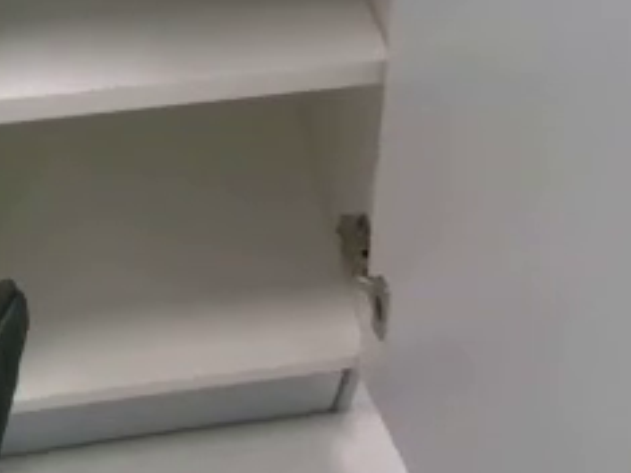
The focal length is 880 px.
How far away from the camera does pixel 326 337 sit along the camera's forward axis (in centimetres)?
70.0

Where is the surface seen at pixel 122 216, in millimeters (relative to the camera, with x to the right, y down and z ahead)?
(-173, -17, 777)

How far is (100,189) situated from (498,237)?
45.8cm

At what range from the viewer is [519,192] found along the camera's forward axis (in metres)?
0.409

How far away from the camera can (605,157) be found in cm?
34.0

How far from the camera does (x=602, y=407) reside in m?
0.378

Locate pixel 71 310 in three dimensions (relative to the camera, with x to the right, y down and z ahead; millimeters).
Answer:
(-203, 61, 712)

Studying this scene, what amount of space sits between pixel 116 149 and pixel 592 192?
0.562m

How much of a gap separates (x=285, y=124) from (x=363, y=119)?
22.6 cm

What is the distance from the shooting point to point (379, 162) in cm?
59.1

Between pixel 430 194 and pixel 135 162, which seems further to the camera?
pixel 135 162

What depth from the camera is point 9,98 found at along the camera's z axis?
0.483 metres

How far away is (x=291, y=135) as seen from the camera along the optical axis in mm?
836

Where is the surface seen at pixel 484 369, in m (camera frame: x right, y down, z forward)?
(0.094, 0.075, 0.488)

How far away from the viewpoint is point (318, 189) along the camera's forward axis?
0.789 m

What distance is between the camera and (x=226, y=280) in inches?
28.78

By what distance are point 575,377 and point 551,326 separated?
2.6cm

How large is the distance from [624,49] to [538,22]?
0.193 ft

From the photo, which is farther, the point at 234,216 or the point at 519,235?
the point at 234,216

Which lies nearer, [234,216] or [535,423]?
[535,423]

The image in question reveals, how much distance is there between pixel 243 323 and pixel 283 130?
0.724 feet
